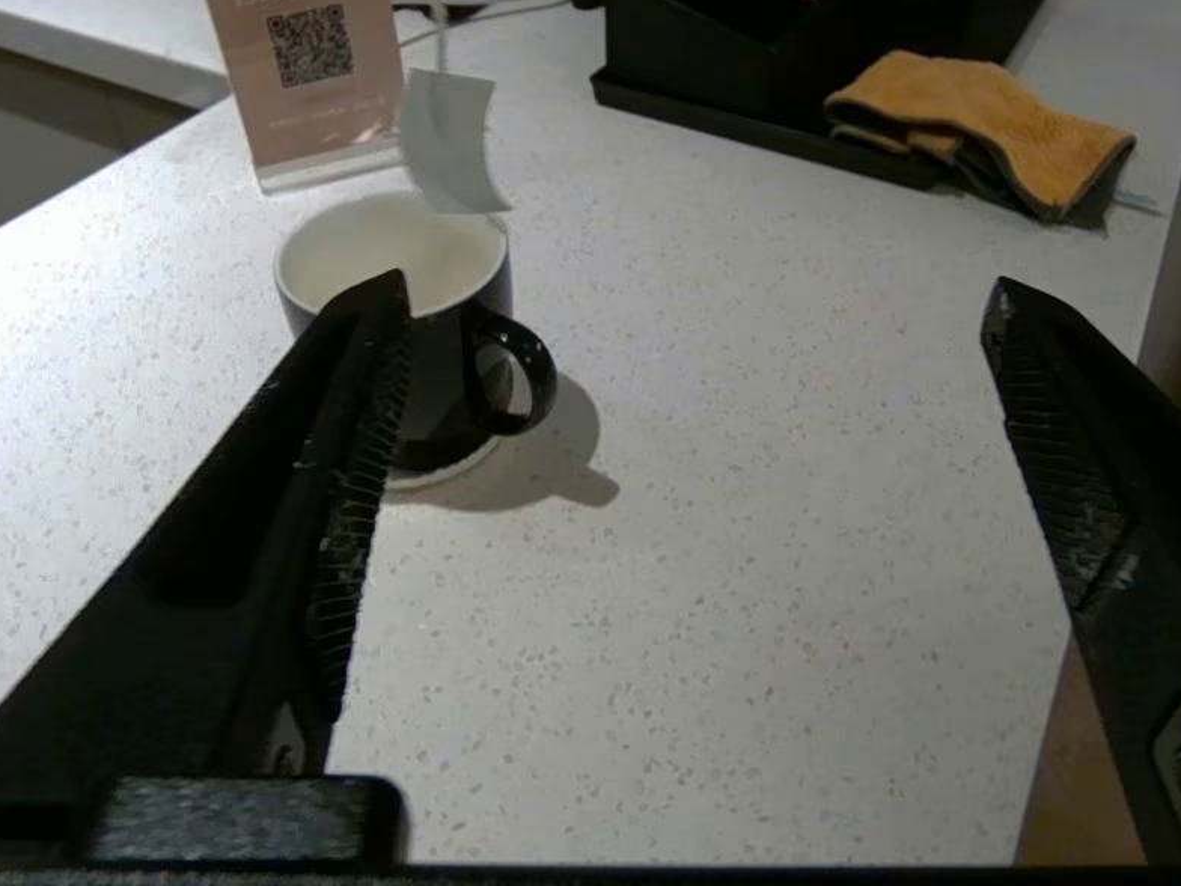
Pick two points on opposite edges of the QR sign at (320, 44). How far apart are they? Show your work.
True span ≈ 4.2 cm
Endpoints: (275, 53), (349, 39)
Apparent span = √((349 − 275)² + (53 − 39)²) = 75 px
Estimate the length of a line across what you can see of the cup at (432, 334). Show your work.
True span ≈ 11.6 cm
Endpoints: (351, 201), (495, 438)
Apparent span = √((495 − 351)² + (438 − 201)²) = 277 px
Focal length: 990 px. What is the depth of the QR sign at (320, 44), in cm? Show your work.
Distance from the camera = focal length × true span ÷ apparent span = 990 × 4.2 ÷ 75 = 55.4 cm
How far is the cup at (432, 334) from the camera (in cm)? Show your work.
Distance from the camera = focal length × true span ÷ apparent span = 990 × 11.6 ÷ 277 = 41.5 cm
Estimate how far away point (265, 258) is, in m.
0.539
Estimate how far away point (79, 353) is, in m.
0.481
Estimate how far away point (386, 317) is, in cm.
12.2
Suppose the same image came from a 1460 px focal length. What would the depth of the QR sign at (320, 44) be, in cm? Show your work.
Distance from the camera = focal length × true span ÷ apparent span = 1460 × 4.2 ÷ 75 = 81.8 cm
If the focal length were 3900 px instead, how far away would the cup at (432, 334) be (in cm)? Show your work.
Distance from the camera = focal length × true span ÷ apparent span = 3900 × 11.6 ÷ 277 = 163.3 cm
